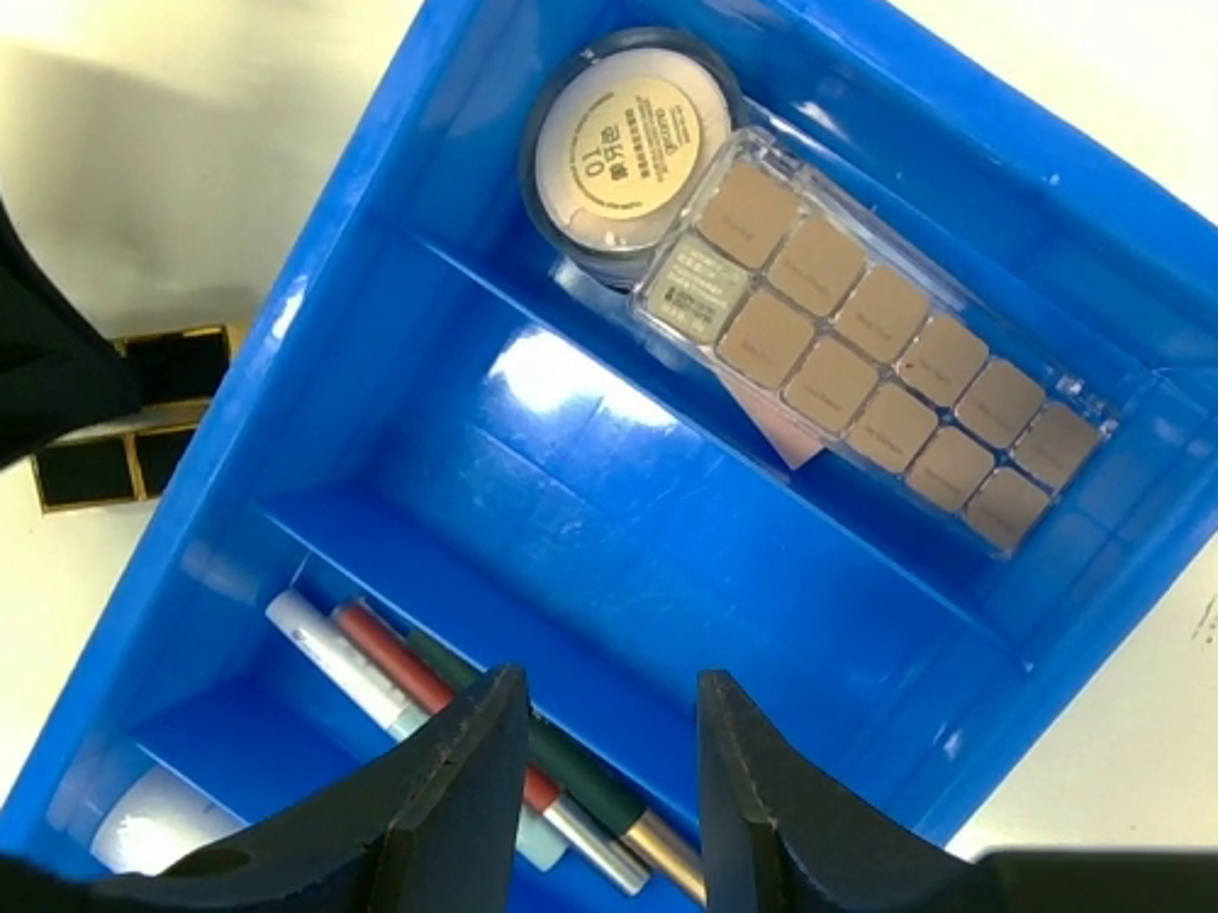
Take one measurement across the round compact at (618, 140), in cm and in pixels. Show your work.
Actual size ≈ 5.9 cm
Edges: (554, 241), (686, 36)
Size in pixels = √((686 - 554)² + (241 - 36)²) = 244 px
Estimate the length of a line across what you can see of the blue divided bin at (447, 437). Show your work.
Actual size ≈ 19.6 cm
Edges: (256, 329), (1035, 736)
Size in pixels = √((1035 - 256)² + (736 - 329)²) = 879 px
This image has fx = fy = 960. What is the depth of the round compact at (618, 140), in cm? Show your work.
Distance from the camera = focal length · actual size / size in pixels = 960 · 5.9 / 244 = 23.2 cm
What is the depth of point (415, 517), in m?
0.301
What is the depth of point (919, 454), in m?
0.252
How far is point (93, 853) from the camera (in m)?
0.295
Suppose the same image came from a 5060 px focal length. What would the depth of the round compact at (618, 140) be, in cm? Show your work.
Distance from the camera = focal length · actual size / size in pixels = 5060 · 5.9 / 244 = 122.4 cm
